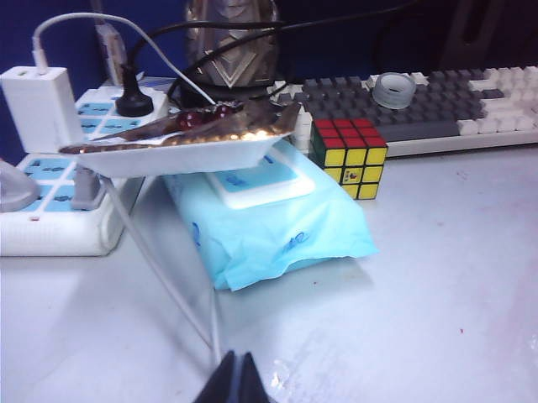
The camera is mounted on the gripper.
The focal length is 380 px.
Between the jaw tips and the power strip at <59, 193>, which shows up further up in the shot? the power strip at <59, 193>
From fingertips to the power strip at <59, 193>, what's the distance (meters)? 0.261 meters
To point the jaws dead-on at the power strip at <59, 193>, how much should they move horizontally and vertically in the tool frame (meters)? left by 0.161 meters, then down by 0.059 meters
